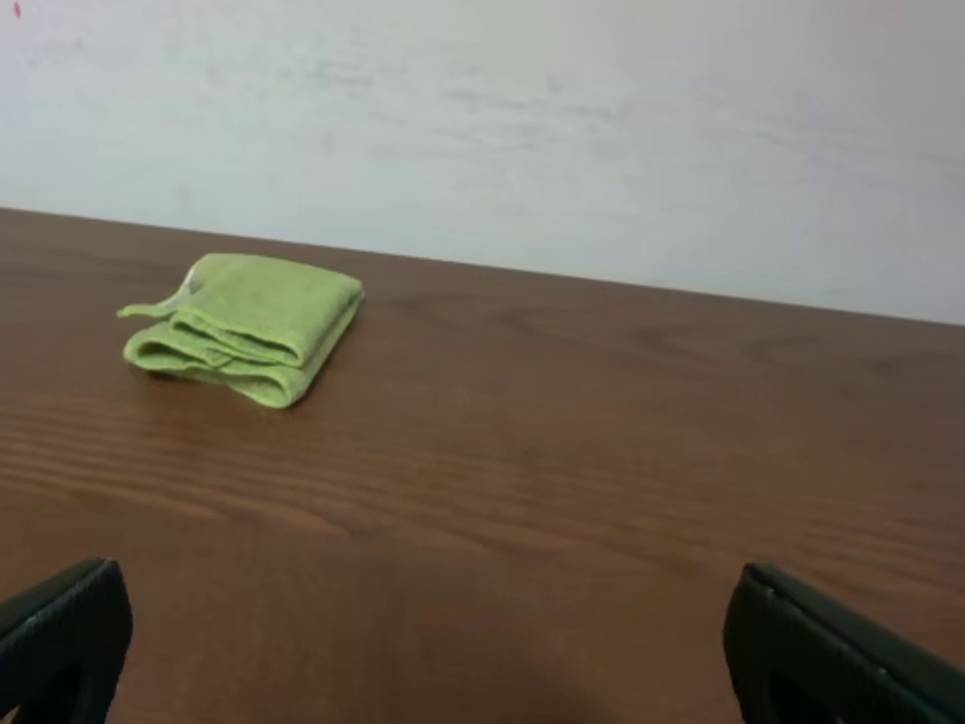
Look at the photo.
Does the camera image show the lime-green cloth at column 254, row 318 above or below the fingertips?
Above.
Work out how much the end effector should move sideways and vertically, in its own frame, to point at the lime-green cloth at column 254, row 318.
Left: 108 mm, down: 85 mm.
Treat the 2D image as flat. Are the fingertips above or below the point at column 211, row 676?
Above.
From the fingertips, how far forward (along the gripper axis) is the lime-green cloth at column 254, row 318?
314 mm.
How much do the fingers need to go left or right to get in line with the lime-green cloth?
Left: 108 mm.
